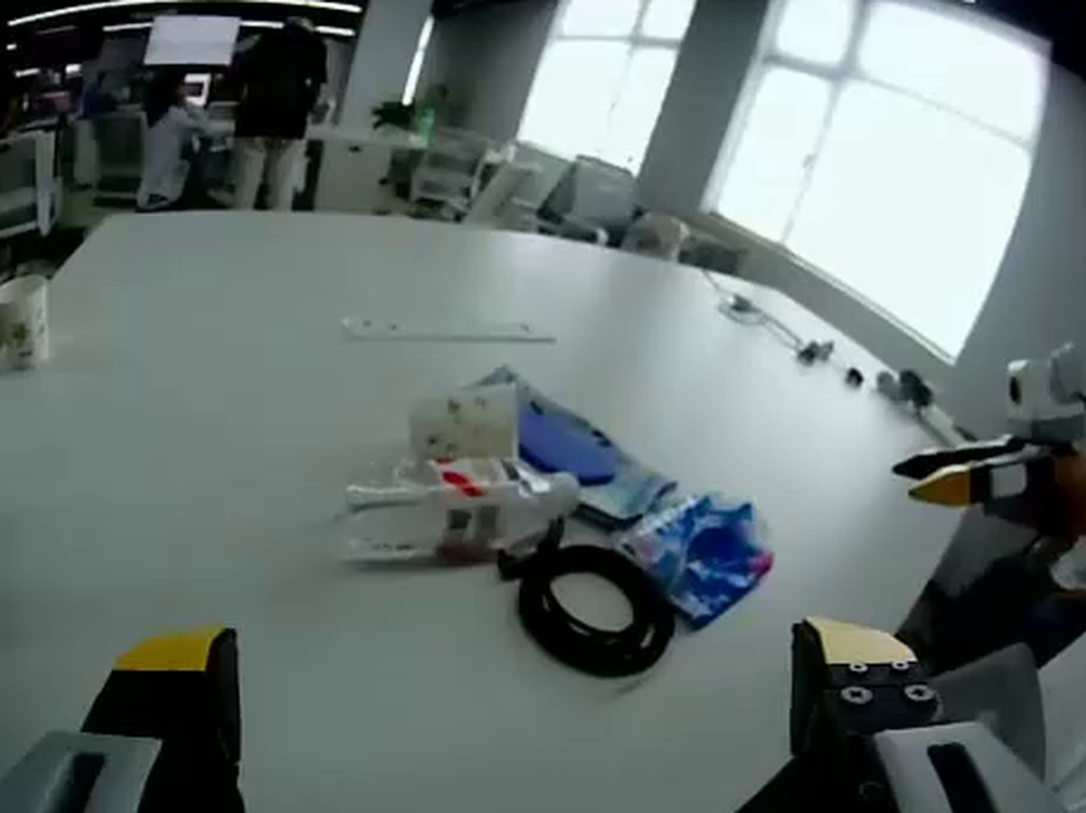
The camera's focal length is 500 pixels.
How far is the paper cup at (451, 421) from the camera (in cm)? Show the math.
True span ~ 8.2 cm
Edges: (410, 423), (514, 420)
Span in the image = sqrt((514 - 410)**2 + (423 - 420)**2) = 104 px
Distance = focal length * true span / span in the image = 500 * 8.2 / 104 = 39.4 cm
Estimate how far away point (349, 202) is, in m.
2.92
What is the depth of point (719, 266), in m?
2.46
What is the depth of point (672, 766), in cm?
23.6
